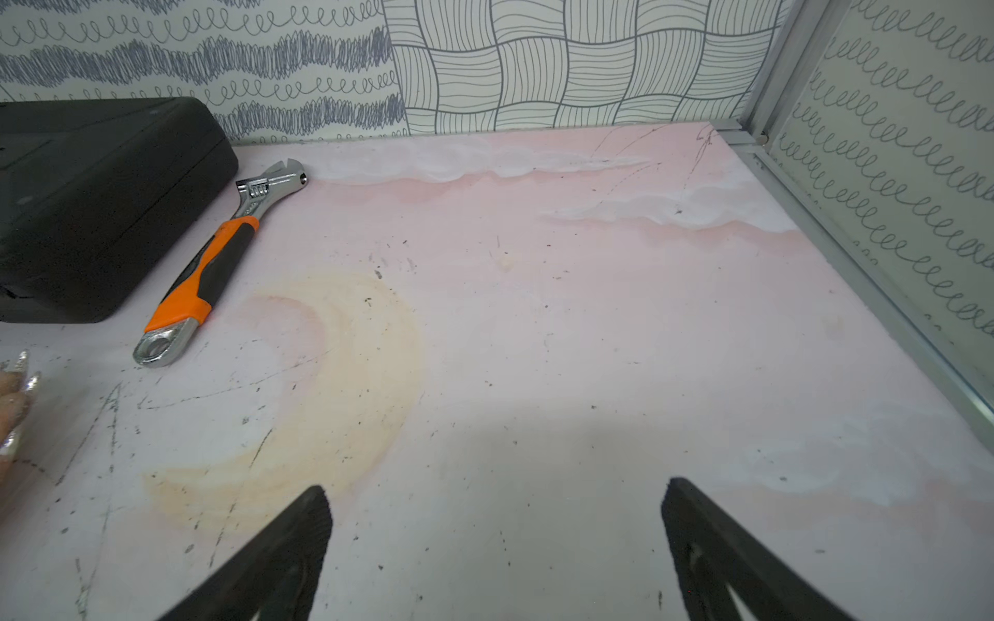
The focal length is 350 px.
Operator: I need the offset from my fingertips to the black case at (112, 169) along my own left/right, up/down and forward/back axes.
Robot: 25.4 cm to the left, 5.9 cm up, 17.8 cm forward
